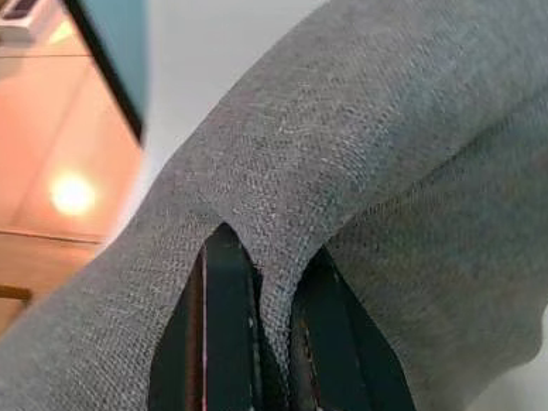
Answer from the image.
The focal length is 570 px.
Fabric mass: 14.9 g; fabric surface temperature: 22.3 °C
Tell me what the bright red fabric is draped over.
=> The fabric is grey, not red; it hangs over the gripper's fingers.
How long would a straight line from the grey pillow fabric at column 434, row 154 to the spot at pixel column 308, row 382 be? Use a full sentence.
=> Measured point to point, the grey pillow fabric at column 434, row 154 and the spot at pixel column 308, row 382 are 2.0 inches apart.
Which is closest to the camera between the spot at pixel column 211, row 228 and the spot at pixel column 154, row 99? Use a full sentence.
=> Between the spot at pixel column 154, row 99 and the spot at pixel column 211, row 228, the nearer to the camera turns out to be the spot at pixel column 211, row 228.
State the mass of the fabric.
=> 14.9 g
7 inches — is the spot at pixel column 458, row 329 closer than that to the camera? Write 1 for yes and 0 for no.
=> 1
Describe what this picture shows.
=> A dark two-fingered gripper is pinching a piece of grey woven fabric above a white surface, with a shiny orange-toned area and a bright reflection at the upper left.
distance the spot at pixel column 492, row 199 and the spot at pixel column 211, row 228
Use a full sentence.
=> The straight-line distance between the spot at pixel column 492, row 199 and the spot at pixel column 211, row 228 is 2.4 inches.
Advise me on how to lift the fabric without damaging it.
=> Pinch a fold gently but firmly and lift slowly so the weave doesn't snag or stretch.
